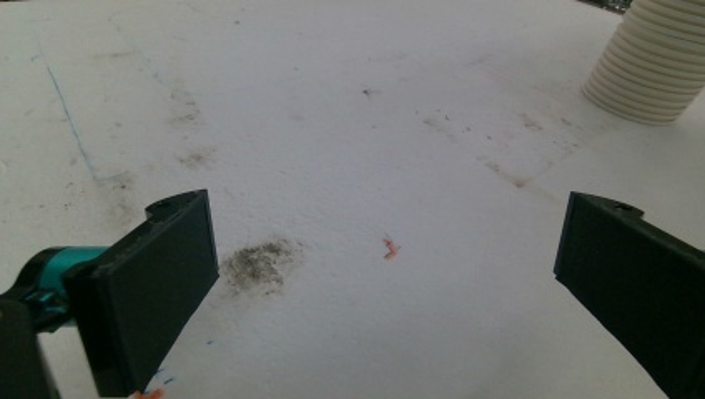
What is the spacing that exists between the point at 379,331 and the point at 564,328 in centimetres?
7.5

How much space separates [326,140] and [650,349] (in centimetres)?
17.4

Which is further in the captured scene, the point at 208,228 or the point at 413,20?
the point at 413,20

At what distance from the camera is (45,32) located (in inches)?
10.59

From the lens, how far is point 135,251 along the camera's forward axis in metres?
0.063

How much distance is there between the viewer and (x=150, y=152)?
185 mm

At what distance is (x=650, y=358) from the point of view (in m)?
0.071

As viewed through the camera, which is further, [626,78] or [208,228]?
[626,78]

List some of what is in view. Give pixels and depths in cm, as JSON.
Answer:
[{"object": "small orange scrap", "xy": [389, 245], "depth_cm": 16.2}]

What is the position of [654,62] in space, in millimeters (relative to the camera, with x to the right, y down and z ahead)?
(213, -97, 253)

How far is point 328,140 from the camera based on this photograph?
214 millimetres

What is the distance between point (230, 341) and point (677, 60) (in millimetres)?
325

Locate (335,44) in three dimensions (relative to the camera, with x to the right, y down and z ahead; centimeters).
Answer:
(-1.6, -14.2, 32.8)

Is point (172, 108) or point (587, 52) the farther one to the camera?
point (587, 52)

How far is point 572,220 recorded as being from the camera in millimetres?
93

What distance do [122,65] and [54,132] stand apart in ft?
0.273

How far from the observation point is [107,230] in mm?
147

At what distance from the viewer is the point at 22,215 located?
0.147 meters
